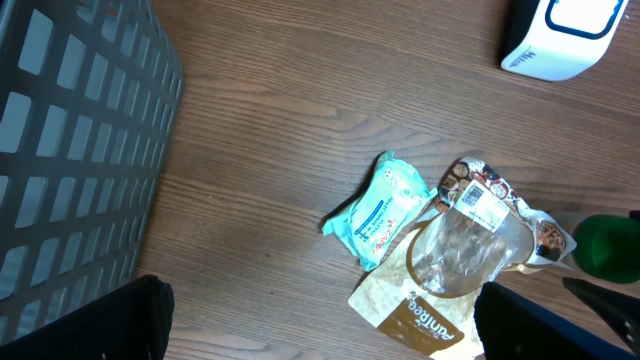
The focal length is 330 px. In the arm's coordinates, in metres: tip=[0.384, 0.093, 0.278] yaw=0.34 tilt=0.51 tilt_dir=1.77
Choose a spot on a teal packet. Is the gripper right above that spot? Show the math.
Teal packet: at (370, 221)
Going straight down, the gripper lands at: (301, 221)
Error right in the picture ≈ 0.074 m
Error up in the picture ≈ 0.003 m
Picture right, in the arm's axes = (cos(yaw), sin(yaw)) = (cos(0.34), sin(0.34)) = (0.943, 0.333)
Picture up, in the arm's axes = (-sin(yaw), cos(yaw)) = (-0.333, 0.943)
Move = error right * picture right + error up * picture up = 0.074 * (0.943, 0.333) + 0.003 * (-0.333, 0.943) = (0.069, 0.027) m
New position = tip + move = (0.384, 0.093) + (0.069, 0.027) = (0.453, 0.120) m
Length of the move = sqrt(0.069^2 + 0.027^2) = 0.074 m
Lined up (within 0.02 m)? 0.074 >= 0.02, so no
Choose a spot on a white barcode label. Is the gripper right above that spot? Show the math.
White barcode label: at (478, 204)
Going straight down, the gripper lands at: (301, 221)
Error right in the picture ≈ 0.195 m
Error up in the picture ≈ 0.023 m
Picture right, in the arm's axes = (cos(yaw), sin(yaw)) = (cos(0.34), sin(0.34)) = (0.943, 0.333)
Picture up, in the arm's axes = (-sin(yaw), cos(yaw)) = (-0.333, 0.943)
Move = error right * picture right + error up * picture up = 0.195 * (0.943, 0.333) + 0.023 * (-0.333, 0.943) = (0.176, 0.087) m
New position = tip + move = (0.384, 0.093) + (0.176, 0.087) = (0.560, 0.180) m
Length of the move = sqrt(0.176^2 + 0.087^2) = 0.196 m
Lined up (within 0.02 m)? 0.196 >= 0.02, so no
